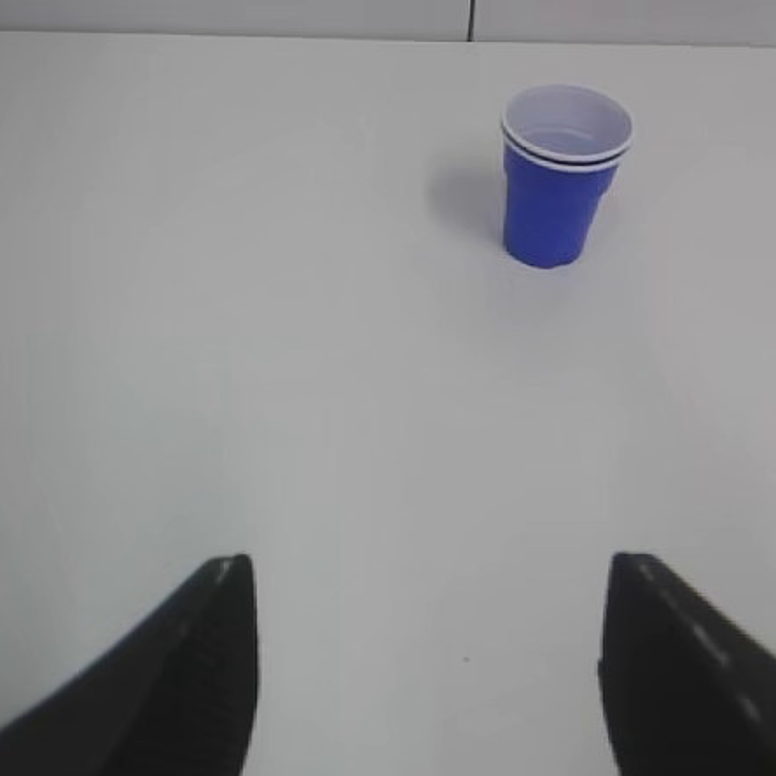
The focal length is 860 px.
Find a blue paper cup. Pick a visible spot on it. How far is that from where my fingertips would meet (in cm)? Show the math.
Where the fingertips would meet: pixel (430, 617), depth ≈ 12.0 cm
Blue paper cup: pixel (567, 135), depth ≈ 51.4 cm
Ahead = object depth - fingertip depth = 51.4 - 12.0 = 39.4 cm
Right of the fingertips ≈ 8.9 cm
Down from the fingertips ≈ -18.4 cm
Straight-line distance = √(ahead² + right² + down²) = √(39.4² + 8.9² + (-18.4)²) = 44.4 cm
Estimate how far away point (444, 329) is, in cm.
48.8
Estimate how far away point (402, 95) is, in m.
0.64
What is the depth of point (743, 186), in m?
0.59
